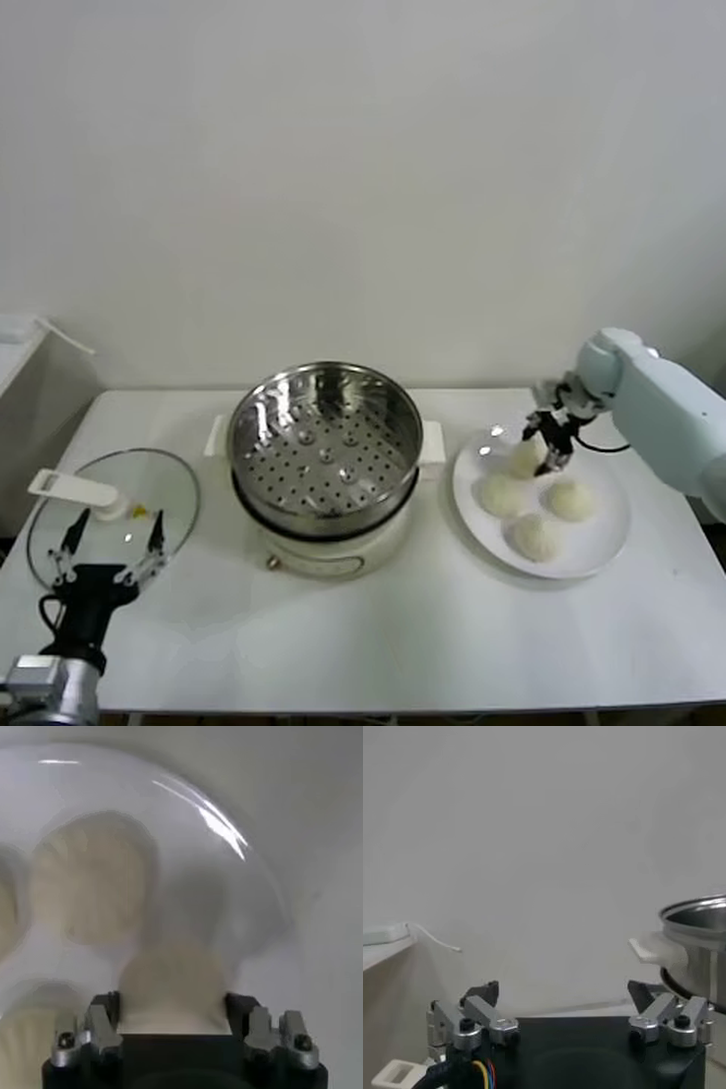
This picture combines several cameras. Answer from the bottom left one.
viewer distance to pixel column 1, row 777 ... 0.23 m
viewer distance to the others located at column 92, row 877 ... 0.25 m
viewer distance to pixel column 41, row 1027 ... 0.23 m
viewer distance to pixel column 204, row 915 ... 0.27 m
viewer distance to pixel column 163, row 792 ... 0.26 m
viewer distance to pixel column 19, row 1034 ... 0.22 m
